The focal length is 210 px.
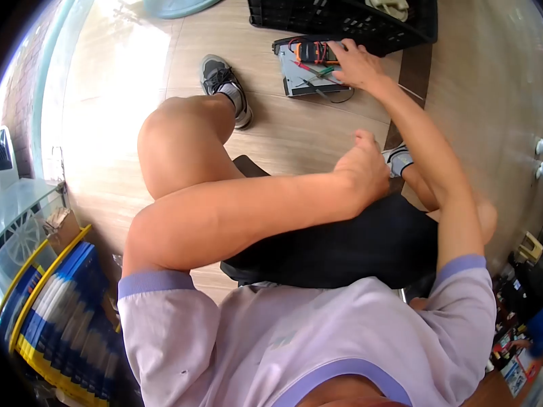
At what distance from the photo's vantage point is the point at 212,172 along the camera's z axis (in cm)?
20.8

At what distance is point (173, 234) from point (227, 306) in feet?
0.490

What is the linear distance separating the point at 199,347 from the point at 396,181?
705 millimetres

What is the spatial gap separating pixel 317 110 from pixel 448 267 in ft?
1.914

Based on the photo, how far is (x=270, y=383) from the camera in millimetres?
137

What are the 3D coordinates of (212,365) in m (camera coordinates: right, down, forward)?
(-0.067, 0.166, 0.162)

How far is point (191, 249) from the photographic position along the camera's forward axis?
0.178 m

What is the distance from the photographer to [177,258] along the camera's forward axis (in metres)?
0.178

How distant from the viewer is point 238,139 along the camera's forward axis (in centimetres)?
63.4

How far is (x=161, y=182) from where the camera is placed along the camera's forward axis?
0.195 metres

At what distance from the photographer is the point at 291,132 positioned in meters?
0.632

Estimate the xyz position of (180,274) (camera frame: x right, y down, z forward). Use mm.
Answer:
(-96, 73, 193)

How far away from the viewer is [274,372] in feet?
0.484

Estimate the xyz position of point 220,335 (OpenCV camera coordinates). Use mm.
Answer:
(-64, 153, 204)

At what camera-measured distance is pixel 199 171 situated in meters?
0.199
